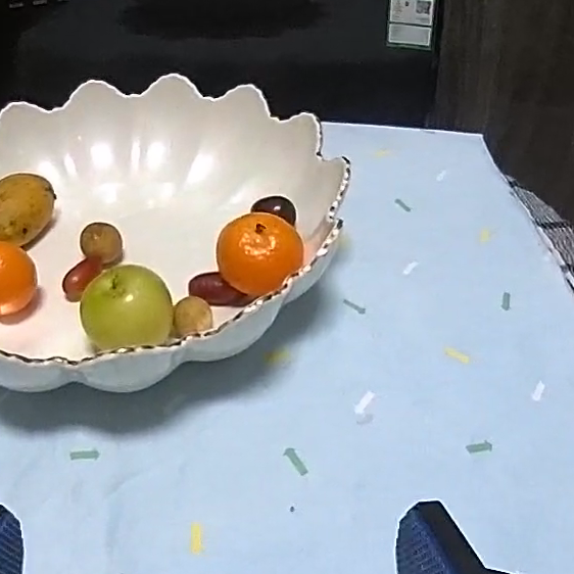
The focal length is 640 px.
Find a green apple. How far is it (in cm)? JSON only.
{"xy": [128, 300], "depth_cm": 30.8}
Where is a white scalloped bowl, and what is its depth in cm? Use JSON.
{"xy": [168, 162], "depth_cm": 44.5}
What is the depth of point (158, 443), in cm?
30.4
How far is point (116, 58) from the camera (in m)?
0.597
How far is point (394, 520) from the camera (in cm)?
26.3
